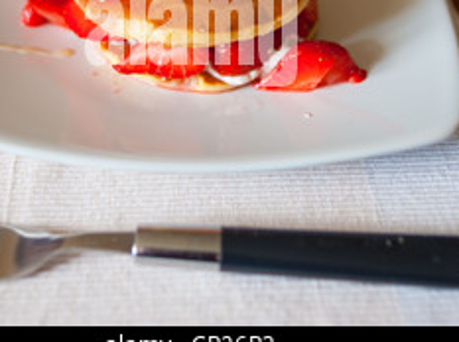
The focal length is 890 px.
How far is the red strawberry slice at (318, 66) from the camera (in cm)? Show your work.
Endpoints: (257, 87), (363, 69)
Physical size ~ 4.1 cm
Apparent size = sqrt((363 - 257)**2 + (87 - 69)**2) = 108 px
Depth = focal length * physical size / apparent size = 890 * 4.1 / 108 = 33.8 cm
